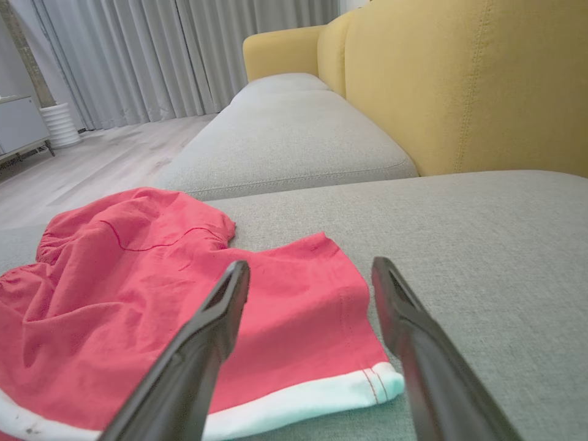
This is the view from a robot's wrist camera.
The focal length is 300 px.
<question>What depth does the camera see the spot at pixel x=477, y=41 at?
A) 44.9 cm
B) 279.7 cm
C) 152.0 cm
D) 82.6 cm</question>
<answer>A) 44.9 cm</answer>
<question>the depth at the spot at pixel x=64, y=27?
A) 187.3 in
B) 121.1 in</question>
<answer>B) 121.1 in</answer>
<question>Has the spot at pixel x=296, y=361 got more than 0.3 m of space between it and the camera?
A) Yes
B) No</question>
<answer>B) No</answer>
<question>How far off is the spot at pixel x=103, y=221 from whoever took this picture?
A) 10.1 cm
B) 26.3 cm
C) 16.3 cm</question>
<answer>B) 26.3 cm</answer>
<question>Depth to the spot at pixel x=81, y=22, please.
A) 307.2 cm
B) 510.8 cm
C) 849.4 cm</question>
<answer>A) 307.2 cm</answer>
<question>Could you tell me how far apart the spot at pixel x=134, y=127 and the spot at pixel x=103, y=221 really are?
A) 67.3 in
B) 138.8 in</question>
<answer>B) 138.8 in</answer>
